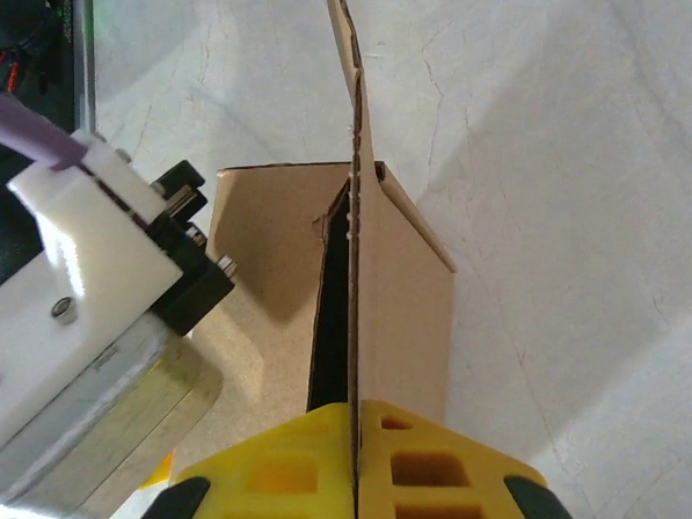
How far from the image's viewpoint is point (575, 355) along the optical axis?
251mm

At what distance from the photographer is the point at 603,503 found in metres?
0.239

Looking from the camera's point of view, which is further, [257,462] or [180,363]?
[180,363]

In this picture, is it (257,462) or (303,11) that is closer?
(257,462)

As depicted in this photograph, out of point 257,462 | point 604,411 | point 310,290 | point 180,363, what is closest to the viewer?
point 257,462

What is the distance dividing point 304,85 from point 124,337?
0.816 ft

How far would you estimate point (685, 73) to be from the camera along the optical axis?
26.5 cm

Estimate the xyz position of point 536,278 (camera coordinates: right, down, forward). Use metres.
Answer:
(0.109, 0.011, 0.260)

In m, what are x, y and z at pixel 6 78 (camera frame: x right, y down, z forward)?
(-0.244, -0.130, 0.325)

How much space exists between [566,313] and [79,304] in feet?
0.803

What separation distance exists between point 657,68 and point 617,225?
0.099m

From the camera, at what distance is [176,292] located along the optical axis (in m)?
0.093

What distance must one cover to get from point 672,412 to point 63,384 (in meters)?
0.283

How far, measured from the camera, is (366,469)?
0.065 metres

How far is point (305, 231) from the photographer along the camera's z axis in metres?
0.119

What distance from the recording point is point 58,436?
0.257ft

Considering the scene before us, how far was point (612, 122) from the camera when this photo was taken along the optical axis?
10.51 inches
